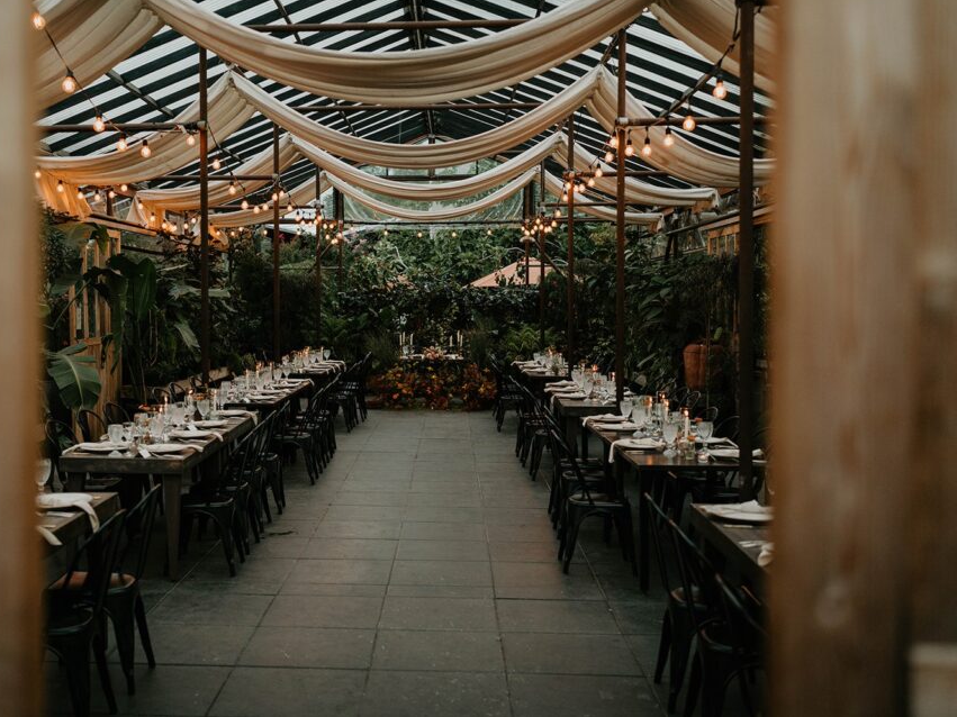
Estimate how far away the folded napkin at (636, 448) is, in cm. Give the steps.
Opposite edges: (608, 457), (664, 444)
Physical size ≈ 36.3 cm
Apparent size = √((664 − 608)² + (457 − 444)²) = 57 px
Focal length ≈ 890 px
Depth = focal length × physical size ÷ apparent size = 890 × 36.3 ÷ 57 = 566.8 cm
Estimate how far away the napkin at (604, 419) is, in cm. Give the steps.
Opposite edges: (581, 422), (626, 419)
Physical size ≈ 35.3 cm
Apparent size = √((626 − 581)² + (422 − 419)²) = 45 px
Depth = focal length × physical size ÷ apparent size = 890 × 35.3 ÷ 45 = 698.2 cm
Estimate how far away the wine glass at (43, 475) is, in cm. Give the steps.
Opposite edges: (45, 457), (42, 493)
Physical size ≈ 16.8 cm
Apparent size = √((45 − 42)² + (493 − 457)²) = 36 px
Depth = focal length × physical size ÷ apparent size = 890 × 16.8 ÷ 36 = 415.3 cm
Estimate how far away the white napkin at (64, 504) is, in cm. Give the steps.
Opposite edges: (36, 496), (100, 522)
Physical size ≈ 29.6 cm
Apparent size = √((100 − 36)² + (522 − 496)²) = 69 px
Depth = focal length × physical size ÷ apparent size = 890 × 29.6 ÷ 69 = 381.8 cm
